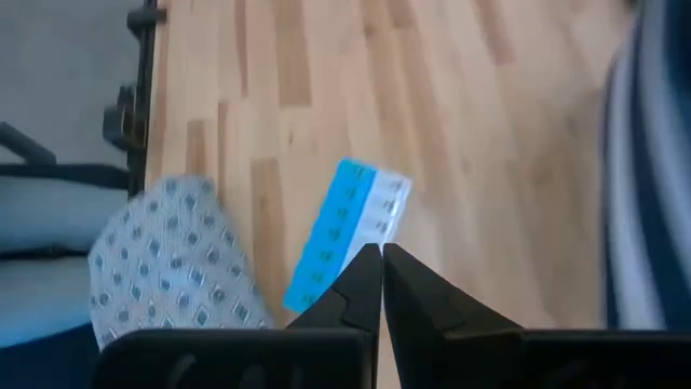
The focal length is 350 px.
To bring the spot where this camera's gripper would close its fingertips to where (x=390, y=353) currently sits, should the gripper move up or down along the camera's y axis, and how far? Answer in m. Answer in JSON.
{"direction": "down", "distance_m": 0.155}

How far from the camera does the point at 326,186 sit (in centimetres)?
45.0

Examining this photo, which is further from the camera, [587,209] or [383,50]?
[383,50]

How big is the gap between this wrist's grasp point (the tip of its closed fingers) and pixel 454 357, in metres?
0.058

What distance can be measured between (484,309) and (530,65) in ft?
1.747

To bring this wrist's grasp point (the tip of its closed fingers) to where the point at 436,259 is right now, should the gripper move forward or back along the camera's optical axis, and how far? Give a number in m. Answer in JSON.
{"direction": "forward", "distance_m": 0.307}

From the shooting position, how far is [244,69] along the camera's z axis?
0.512 meters

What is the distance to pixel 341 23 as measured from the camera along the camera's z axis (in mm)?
532

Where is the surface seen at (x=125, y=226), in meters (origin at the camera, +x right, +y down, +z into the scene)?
(-0.244, 0.032, 0.383)

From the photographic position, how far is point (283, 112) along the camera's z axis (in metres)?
0.487

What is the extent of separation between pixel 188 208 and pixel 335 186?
0.537ft

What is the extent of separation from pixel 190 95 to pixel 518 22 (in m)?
0.496

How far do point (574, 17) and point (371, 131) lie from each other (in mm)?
358

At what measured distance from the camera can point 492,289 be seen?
40.4cm

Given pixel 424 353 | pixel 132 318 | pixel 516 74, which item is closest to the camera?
pixel 424 353

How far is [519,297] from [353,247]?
20.0 centimetres

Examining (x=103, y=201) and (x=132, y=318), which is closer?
(x=132, y=318)

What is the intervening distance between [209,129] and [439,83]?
327 millimetres

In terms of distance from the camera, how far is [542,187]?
43.8 centimetres

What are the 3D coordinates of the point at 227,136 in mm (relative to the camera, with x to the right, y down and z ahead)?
(-163, -83, 478)

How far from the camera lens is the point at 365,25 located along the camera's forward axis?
0.528 metres

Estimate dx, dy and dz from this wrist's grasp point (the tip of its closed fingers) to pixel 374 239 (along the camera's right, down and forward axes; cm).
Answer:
(2.0, 2.9, 28.3)

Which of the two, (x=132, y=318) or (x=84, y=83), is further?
(x=84, y=83)

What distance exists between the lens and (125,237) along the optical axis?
38.1cm

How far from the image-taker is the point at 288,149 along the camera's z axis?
468 millimetres

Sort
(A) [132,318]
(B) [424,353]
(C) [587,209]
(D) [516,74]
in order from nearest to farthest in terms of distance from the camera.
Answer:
1. (B) [424,353]
2. (A) [132,318]
3. (C) [587,209]
4. (D) [516,74]

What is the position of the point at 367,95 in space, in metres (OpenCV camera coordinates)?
(0.029, -0.142, 0.490)
